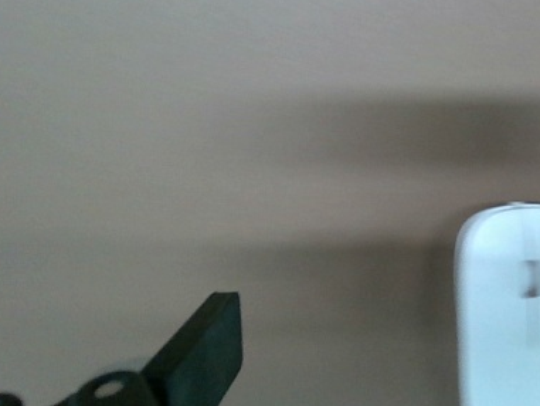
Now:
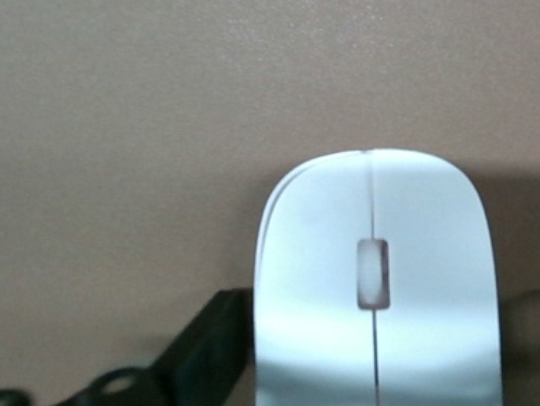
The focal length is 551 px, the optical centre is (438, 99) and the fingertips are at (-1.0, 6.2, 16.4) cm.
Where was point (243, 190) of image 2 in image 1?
[440, 220]
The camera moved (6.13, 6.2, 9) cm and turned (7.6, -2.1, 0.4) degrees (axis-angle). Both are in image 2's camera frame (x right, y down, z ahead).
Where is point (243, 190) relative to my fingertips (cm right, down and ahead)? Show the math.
In image 1: (440, 220)
Lens distortion: small
Without the rotation = (440, 220) rotated by (-7.6, 2.1, -0.4) degrees = (462, 299)
Shift in x = 462 - 243 = 219 px
Pixels from centre = 462 - 438 = 24 px
Depth = (focal length × move right - pixels from centre × move ahead) / shift = (551 × 6.13 - 24 × 9) / 219 = (3377.63 - 216) / 219 = 3161.63 / 219 = 14.4 cm
Right of the camera = (x - centre x) × depth / focal length = (243 - 438) × 14.4 / 551 = -5.1 cm
Down from the camera = (y - centre y) × depth / focal length = (190 - 99) × 14.4 / 551 = 2.4 cm
Offset = (right, down, depth) - fingertips = (-5.1, 2.4, 14.4) - (-1.0, 6.2, 16.4) = (-4.1, -3.8, -2.0) cm
Would the fingertips close on that exact spot? no
